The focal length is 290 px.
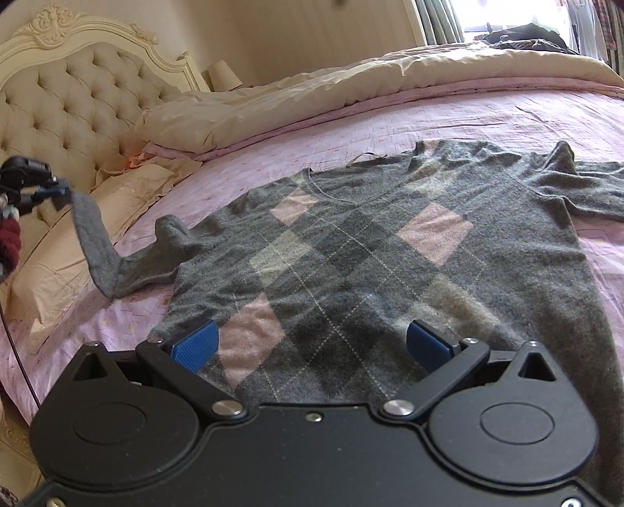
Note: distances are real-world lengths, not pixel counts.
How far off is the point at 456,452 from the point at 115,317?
39.7 centimetres

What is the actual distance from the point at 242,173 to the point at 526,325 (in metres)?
0.54

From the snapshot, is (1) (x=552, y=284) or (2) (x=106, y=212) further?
(2) (x=106, y=212)

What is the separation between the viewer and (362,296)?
0.20 m

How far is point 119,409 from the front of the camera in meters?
0.05

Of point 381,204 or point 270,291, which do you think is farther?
point 381,204

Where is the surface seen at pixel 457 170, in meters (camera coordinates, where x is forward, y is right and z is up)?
(0.288, 0.159, 0.094)

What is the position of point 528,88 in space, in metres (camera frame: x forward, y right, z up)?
(0.501, 0.546, 0.428)

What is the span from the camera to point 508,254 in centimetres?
18.0

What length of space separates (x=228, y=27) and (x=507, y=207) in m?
2.55

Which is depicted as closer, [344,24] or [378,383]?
[378,383]

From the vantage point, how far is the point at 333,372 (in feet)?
0.56

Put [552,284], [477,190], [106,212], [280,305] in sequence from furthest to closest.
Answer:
1. [106,212]
2. [477,190]
3. [280,305]
4. [552,284]

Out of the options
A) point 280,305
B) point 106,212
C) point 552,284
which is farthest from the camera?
point 106,212

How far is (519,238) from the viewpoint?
186mm

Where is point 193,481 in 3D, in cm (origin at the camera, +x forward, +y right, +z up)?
(3.5, -2.1, -3.8)

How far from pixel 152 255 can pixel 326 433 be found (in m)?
0.41

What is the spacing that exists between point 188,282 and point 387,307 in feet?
0.69

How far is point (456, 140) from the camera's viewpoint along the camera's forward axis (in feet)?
1.19

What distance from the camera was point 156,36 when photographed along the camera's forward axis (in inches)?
42.63

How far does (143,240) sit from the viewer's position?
49.1 cm

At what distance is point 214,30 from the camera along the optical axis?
1620 mm

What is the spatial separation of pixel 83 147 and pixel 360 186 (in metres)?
1.07
